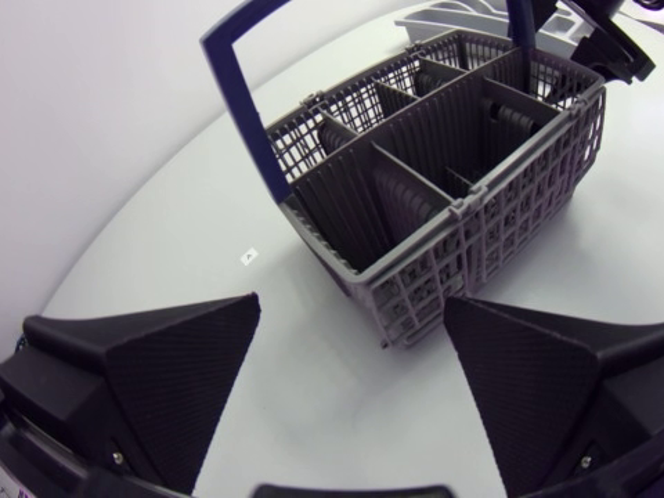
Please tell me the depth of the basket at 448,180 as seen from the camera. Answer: Maybe 23.9 centimeters.
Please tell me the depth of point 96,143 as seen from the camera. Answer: Maybe 43.4 centimeters.
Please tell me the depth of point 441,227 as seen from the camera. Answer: Maybe 13.9 centimeters.
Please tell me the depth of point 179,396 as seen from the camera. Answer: Maybe 6.1 centimeters.
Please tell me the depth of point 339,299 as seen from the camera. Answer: Maybe 25.2 centimeters.
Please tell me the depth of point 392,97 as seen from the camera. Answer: Maybe 23.9 centimeters.
